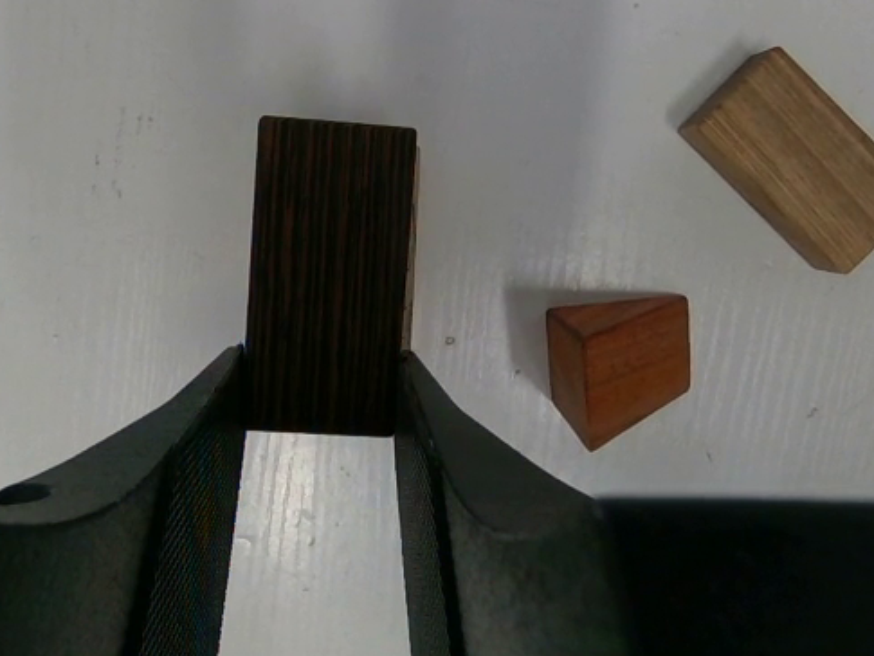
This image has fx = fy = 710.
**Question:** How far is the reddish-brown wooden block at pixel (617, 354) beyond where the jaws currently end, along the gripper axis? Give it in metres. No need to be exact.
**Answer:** 0.02 metres.

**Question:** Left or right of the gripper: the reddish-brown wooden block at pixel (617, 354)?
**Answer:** Right.

